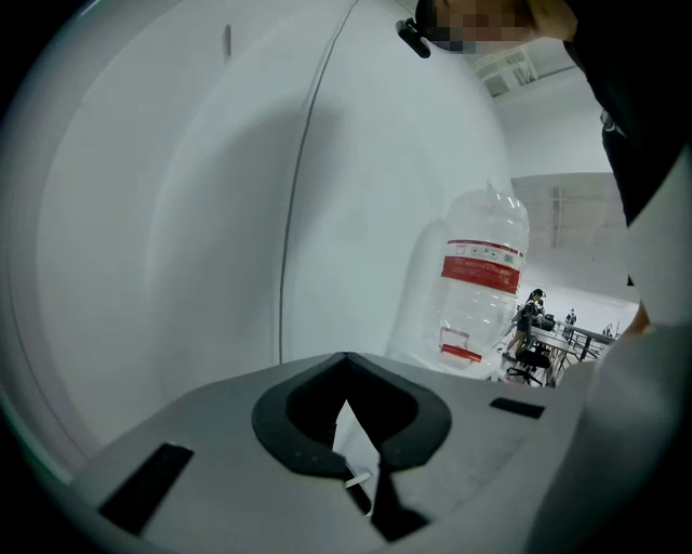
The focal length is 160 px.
(1) does the spot at (x=368, y=278) sit further than 30 inches away from the lens
Solution: no
(2) Estimate depth: the spot at (x=353, y=267). Use inches. Tell me briefly.
Solution: I'd say 11.1 inches.
(3) distance from camera to the spot at (x=368, y=166)? Use inches. Tell me briefly.
Solution: The camera is 10.4 inches from the spot at (x=368, y=166).
(4) The spot at (x=368, y=166) to the spot at (x=321, y=157), how far? Use inches. Tell me briefly.
Solution: Just about 4.0 inches.
(5) Work out how far the spot at (x=321, y=157) is from the camera's viewpoint. Use inches. Tell me briefly.
Solution: Around 11.4 inches.
